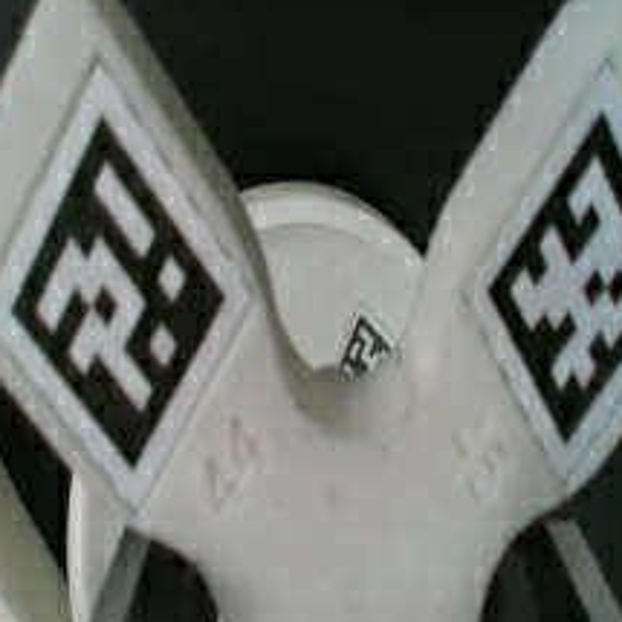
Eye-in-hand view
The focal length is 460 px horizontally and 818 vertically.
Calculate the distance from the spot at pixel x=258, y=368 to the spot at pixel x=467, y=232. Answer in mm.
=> 31
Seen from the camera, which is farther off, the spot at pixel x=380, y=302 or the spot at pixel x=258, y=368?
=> spot at pixel x=380, y=302
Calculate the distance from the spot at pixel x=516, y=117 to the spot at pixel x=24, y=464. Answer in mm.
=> 228
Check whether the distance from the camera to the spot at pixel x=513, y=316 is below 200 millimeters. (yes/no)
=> Yes.
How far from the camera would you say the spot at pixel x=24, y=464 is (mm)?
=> 214
